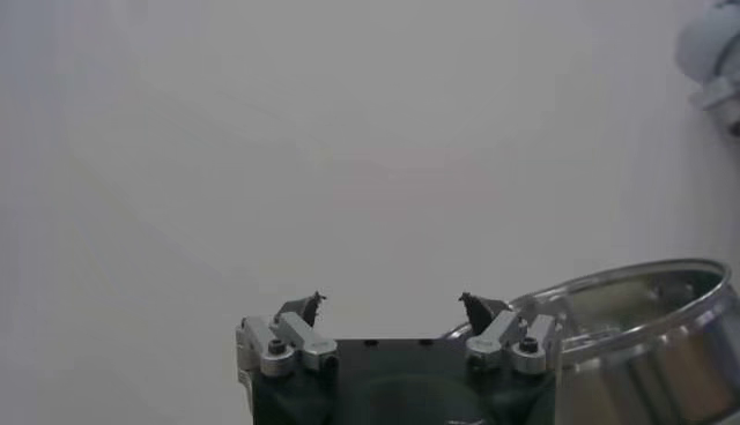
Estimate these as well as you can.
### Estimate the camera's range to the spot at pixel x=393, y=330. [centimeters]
roughly 69.7 cm

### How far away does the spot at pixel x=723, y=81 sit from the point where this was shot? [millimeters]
roughly 454 mm

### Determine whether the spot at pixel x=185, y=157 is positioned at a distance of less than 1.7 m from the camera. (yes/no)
yes

